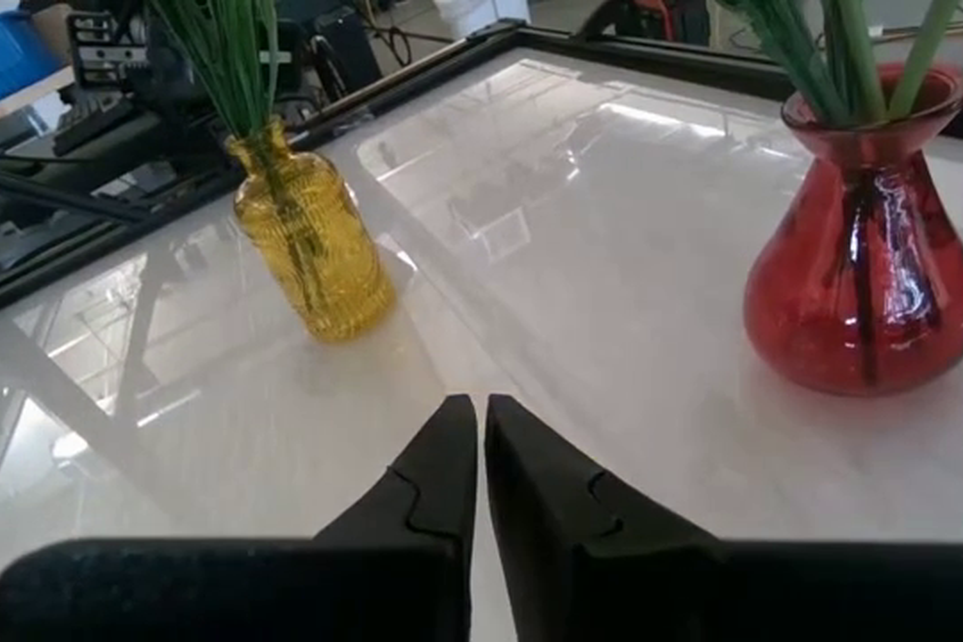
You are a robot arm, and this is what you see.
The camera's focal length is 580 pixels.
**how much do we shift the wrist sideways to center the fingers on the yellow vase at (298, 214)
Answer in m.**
0.078 m left

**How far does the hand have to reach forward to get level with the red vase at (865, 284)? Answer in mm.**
Approximately 79 mm

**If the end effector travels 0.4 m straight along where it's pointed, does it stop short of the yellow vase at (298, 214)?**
Nope

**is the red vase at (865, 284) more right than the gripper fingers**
Yep

